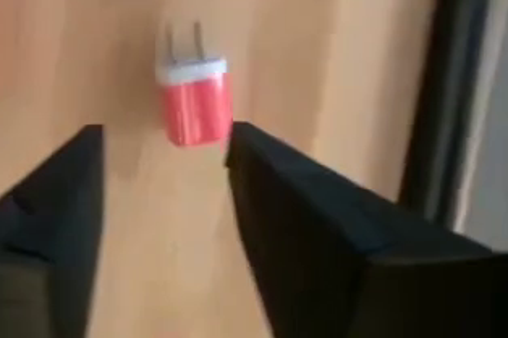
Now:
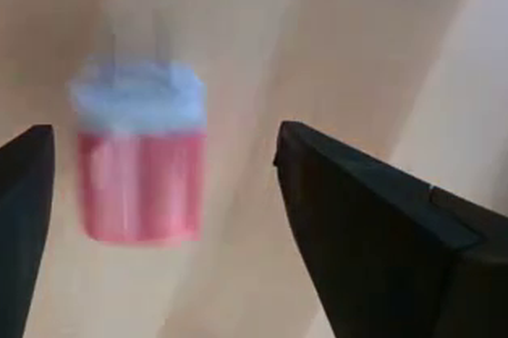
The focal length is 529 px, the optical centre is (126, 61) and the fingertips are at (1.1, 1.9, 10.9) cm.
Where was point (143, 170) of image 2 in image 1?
[200, 101]
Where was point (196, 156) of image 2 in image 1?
[226, 88]
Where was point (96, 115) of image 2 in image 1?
[170, 79]
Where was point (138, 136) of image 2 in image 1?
[194, 83]
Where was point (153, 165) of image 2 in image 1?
[205, 97]
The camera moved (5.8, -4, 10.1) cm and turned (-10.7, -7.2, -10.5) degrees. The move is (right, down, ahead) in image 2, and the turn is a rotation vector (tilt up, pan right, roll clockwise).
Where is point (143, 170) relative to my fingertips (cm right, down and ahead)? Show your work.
Same point in image 1: (200, 101)
Lens distortion: small
Corrected for the turn = (200, 101) rotated by (10.7, 7.2, 10.5) degrees = (270, 22)
Disparity in y = 22 - 170 = -148 px
Pixels from centre = 22 - 61 = -39 px
Depth = (focal length * move down - pixels from centre * move ahead) / disparity = (529 * (-4) - (-39) * 10.1) / (-148) = (-2116 - (-393.9)) / (-148) = -1722.1 / (-148) = 11.6 cm
Right of the camera = (x - centre x) * depth / focal length = (143 - 126) * 11.6 / 529 = 0.4 cm
Down from the camera = (y - centre y) * depth / focal length = (170 - 61) * 11.6 / 529 = 2.4 cm
From the fingertips = (right, down, depth) - fingertips = (0.4, 2.4, 11.6) - (1.1, 1.9, 10.9) = (-0.7, 0.5, 0.7) cm
Would the fingertips close on that exact spot? maybe
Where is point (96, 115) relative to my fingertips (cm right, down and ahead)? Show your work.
Same point in image 1: (170, 79)
Lens distortion: small
Corrected for the turn = (170, 79) rotated by (10.7, 7.2, 10.5) degrees = (244, -6)
Disparity in x = 244 - 96 = 148 px
Pixels from centre = 244 - 126 = 118 px
Depth = (focal length * move right - pixels from centre * move ahead) / disparity = (529 * 5.8 - 118 * 10.1) / 148 = (3068.2 - 1191.8) / 148 = 1876.4 / 148 = 12.7 cm
Right of the camera = (x - centre x) * depth / focal length = (96 - 126) * 12.7 / 529 = -0.7 cm
Down from the camera = (y - centre y) * depth / focal length = (115 - 61) * 12.7 / 529 = 1.3 cm
From the fingertips = (right, down, depth) - fingertips = (-0.7, 1.3, 12.7) - (1.1, 1.9, 10.9) = (-1.8, -0.6, 1.8) cm
Would the fingertips close on that exact spot? no
